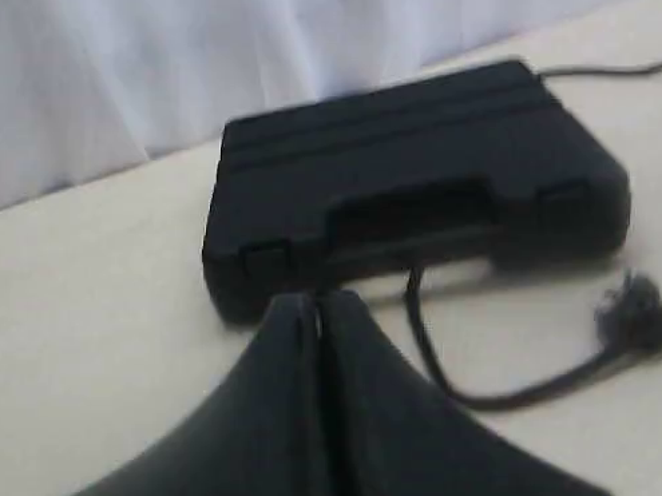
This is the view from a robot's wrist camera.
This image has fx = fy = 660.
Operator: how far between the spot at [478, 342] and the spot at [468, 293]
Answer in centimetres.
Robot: 4.4 cm
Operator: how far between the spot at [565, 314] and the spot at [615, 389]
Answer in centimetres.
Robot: 5.8 cm
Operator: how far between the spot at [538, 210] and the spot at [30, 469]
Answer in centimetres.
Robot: 31.3 cm
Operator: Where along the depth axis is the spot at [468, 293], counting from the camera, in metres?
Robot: 0.420 m
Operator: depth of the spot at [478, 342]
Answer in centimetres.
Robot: 38.4 cm
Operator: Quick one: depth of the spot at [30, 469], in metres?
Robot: 0.359 m
